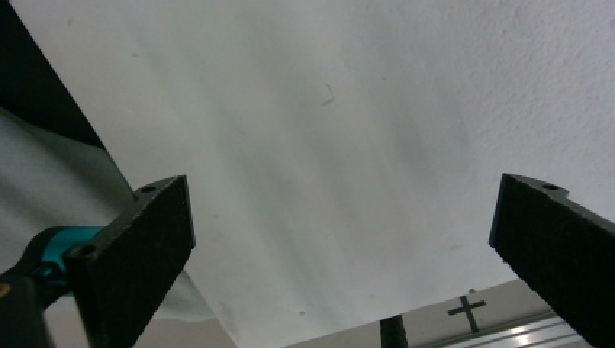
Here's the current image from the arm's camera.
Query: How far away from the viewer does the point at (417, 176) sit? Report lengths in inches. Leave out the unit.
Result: 5.0
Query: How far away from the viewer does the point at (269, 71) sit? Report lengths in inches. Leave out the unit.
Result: 4.7
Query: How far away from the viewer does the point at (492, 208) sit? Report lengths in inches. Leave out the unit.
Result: 5.0
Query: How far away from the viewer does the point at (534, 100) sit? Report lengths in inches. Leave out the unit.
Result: 4.5
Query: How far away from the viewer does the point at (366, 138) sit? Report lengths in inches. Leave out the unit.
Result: 4.9
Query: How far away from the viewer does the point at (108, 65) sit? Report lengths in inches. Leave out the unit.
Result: 4.9
